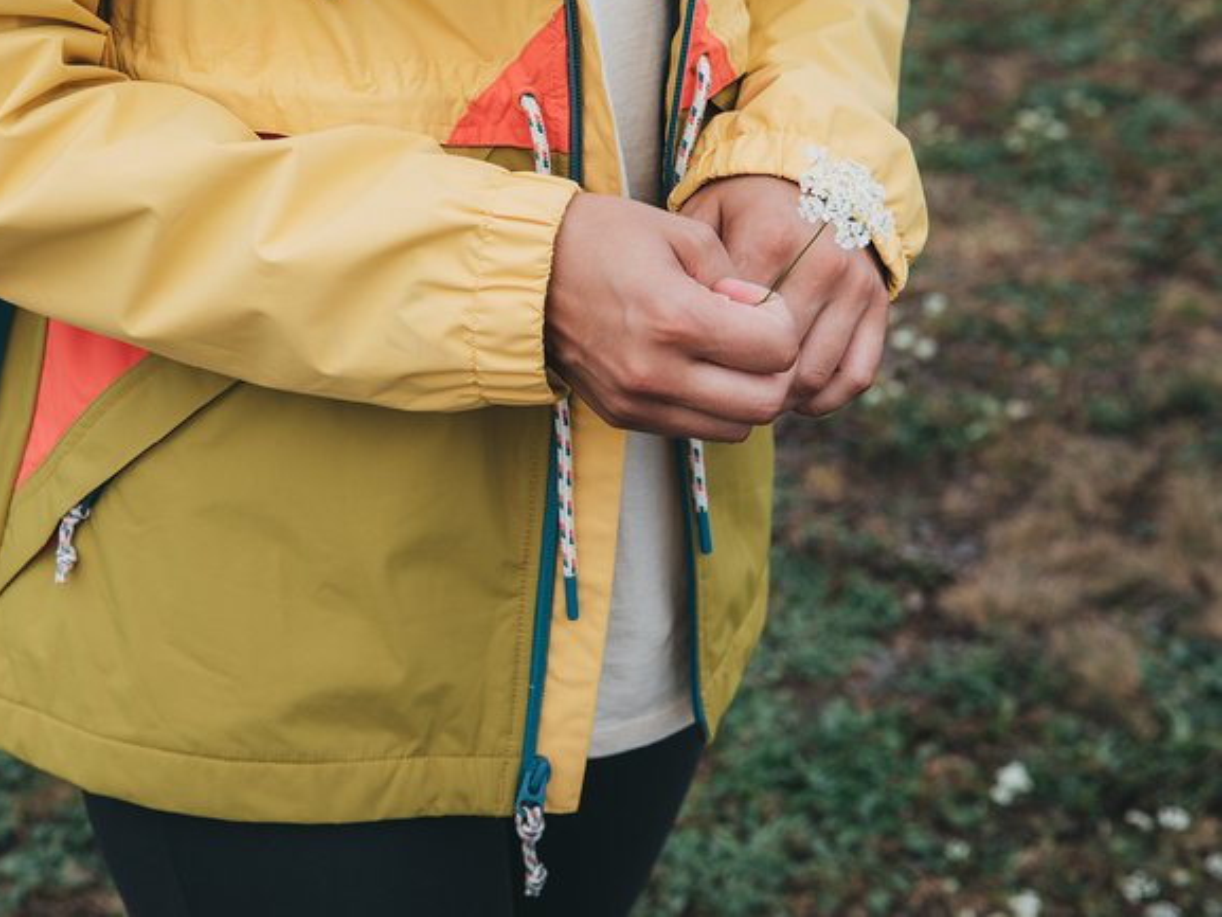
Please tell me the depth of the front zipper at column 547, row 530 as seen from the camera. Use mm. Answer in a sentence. From where the picture was taken, the front zipper at column 547, row 530 is about 1223 mm away.
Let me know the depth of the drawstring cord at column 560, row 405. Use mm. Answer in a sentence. The drawstring cord at column 560, row 405 is at a depth of 1199 mm.
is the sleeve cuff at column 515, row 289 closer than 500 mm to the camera no
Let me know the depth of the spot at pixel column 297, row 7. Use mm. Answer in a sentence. Seen from the camera, the spot at pixel column 297, row 7 lies at a depth of 1160 mm.
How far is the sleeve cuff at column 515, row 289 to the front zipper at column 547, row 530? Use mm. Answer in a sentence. Taking depth into account, the sleeve cuff at column 515, row 289 and the front zipper at column 547, row 530 are 163 mm apart.
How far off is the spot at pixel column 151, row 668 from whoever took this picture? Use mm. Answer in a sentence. The distance between the lens and the spot at pixel column 151, row 668 is 1210 mm.
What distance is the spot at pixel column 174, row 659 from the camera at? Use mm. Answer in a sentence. The range from the camera to the spot at pixel column 174, row 659 is 1208 mm.
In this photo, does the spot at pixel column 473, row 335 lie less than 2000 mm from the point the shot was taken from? yes
